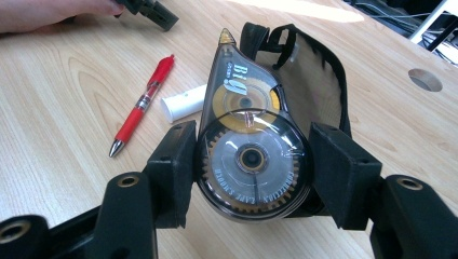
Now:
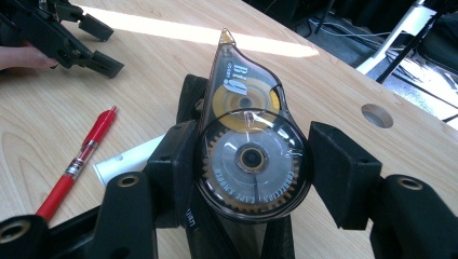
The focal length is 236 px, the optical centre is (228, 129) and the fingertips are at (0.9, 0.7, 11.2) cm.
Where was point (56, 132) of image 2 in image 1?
[122, 74]
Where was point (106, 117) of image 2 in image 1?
[165, 62]
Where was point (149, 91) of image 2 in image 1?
[201, 44]
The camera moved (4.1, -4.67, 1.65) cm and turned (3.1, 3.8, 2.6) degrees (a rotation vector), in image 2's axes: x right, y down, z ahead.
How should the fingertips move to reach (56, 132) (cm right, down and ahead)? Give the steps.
Match in image 1: (122, 74)
Lens distortion: small
Corrected for the turn = (122, 74) rotated by (-3.1, -3.8, -2.6) degrees = (102, 91)
Shift in x = 102 − 56 = 46 px
Pixels from centre = 102 − 228 = -126 px
Depth = (focal length × move right − pixels from centre × move ahead) ÷ shift = (236 × 4.1 − (-126) × 1.65) ÷ 46 = (967.6 − (-207.9)) ÷ 46 = 1175.5 ÷ 46 = 25.6 cm
Right of the camera ≈ -18.9 cm
Down from the camera ≈ 0.3 cm
Offset = (right, down, depth) − fingertips = (-18.9, 0.3, 25.6) − (0.9, 0.7, 11.2) = (-19.8, -0.4, 14.4) cm
Between the fingers? no
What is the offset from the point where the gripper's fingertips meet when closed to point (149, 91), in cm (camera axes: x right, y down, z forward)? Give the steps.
Match in image 1: (201, 44)
Lens distortion: small
Corrected for the turn = (201, 44) rotated by (-3.1, -3.8, -2.6) degrees = (182, 59)
Shift in x = 182 − 149 = 33 px
Pixels from centre = 182 − 228 = -46 px
Depth = (focal length × move right − pixels from centre × move ahead) ÷ shift = (236 × 4.1 − (-46) × 1.65) ÷ 33 = (967.6 − (-75.9)) ÷ 33 = 1043.5 ÷ 33 = 31.6 cm
Right of the camera = (x − centre x) × depth ÷ focal length = (149 − 228) × 31.6 ÷ 236 = -10.6 cm
Down from the camera = (y − centre y) × depth ÷ focal length = (91 − 129) × 31.6 ÷ 236 = -5.1 cm
Offset = (right, down, depth) − fingertips = (-10.6, -5.1, 31.6) − (0.9, 0.7, 11.2) = (-11.5, -5.8, 20.4) cm
Between the fingers? no
